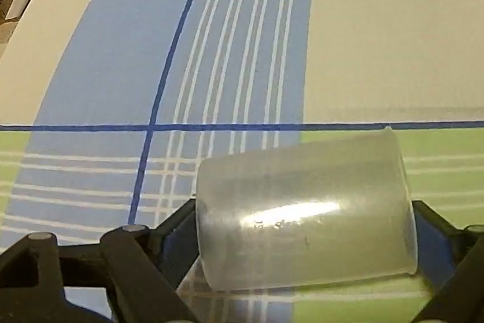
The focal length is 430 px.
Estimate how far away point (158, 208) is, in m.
0.174
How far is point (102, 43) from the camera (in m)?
0.234
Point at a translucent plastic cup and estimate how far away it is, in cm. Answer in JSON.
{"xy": [320, 212], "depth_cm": 13.4}
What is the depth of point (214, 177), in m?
0.143
